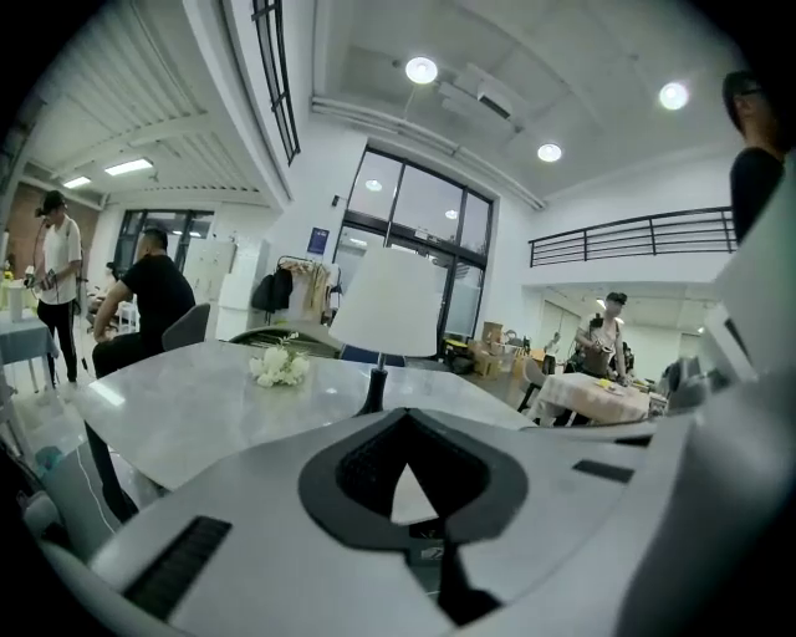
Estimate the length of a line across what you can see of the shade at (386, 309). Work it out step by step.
True size ≈ 17.2 cm
Opposite edges: (381, 352), (395, 248)
Apparent size = √((395 - 381)² + (352 - 248)²) = 105 px
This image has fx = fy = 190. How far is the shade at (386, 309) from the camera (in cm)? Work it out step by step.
Depth = focal length × true size / apparent size = 190 × 17.2 / 105 = 31.1 cm
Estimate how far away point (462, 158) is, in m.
3.423
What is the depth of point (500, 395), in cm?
263.2
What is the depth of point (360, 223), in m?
3.433
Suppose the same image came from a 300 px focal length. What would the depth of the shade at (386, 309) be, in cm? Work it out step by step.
Depth = focal length × true size / apparent size = 300 × 17.2 / 105 = 49.1 cm
